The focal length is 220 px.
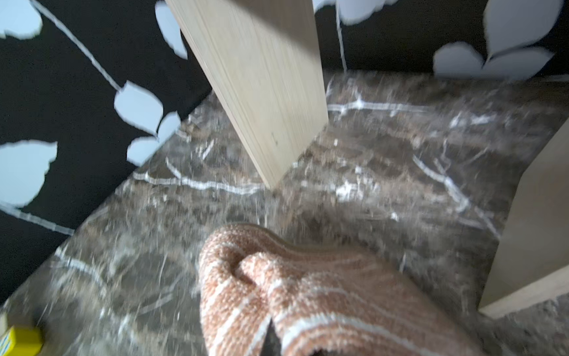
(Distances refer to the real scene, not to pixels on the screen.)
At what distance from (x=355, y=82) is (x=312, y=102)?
5.72 inches

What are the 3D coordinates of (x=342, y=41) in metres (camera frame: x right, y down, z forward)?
(0.106, -0.230, 0.411)

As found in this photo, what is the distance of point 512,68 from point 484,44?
0.166 feet

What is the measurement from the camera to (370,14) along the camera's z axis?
36.0 centimetres

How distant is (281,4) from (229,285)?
0.220 m

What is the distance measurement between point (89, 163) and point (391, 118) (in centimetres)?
51.3

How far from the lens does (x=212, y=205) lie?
0.323m

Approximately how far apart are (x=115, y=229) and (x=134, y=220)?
0.117 ft

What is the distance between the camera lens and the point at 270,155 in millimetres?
272

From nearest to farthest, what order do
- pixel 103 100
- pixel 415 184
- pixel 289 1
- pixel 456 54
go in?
pixel 289 1, pixel 415 184, pixel 456 54, pixel 103 100

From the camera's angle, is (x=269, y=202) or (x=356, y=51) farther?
(x=356, y=51)

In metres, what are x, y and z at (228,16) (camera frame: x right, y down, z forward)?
(-0.042, -0.113, 0.173)

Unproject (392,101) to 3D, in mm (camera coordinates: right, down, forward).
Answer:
(166, -108, 341)

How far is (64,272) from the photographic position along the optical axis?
0.330 meters

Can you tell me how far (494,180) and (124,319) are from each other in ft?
1.442

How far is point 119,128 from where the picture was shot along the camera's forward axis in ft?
1.390

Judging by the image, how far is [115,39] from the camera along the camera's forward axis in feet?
1.269

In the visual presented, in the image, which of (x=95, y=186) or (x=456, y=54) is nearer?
(x=456, y=54)

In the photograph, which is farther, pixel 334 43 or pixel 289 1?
pixel 334 43

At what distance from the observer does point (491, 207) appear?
214mm

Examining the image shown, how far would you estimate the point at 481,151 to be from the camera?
25.2cm

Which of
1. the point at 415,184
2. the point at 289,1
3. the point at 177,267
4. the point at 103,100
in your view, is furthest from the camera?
the point at 103,100

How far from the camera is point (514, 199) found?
210mm
